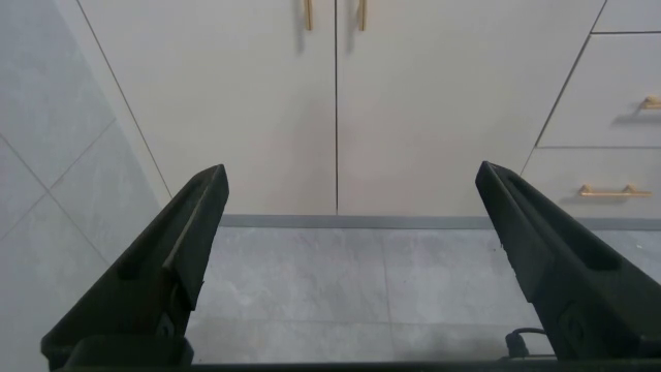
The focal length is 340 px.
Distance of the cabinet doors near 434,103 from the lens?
about 26.2 inches
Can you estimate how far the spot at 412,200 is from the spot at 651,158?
about 21.4 inches
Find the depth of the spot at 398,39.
about 22.7 inches
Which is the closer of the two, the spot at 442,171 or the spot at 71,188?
the spot at 71,188
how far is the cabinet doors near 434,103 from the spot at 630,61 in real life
about 13.6 inches
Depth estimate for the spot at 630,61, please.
about 23.6 inches
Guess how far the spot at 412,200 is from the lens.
about 34.1 inches
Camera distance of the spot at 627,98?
about 25.7 inches
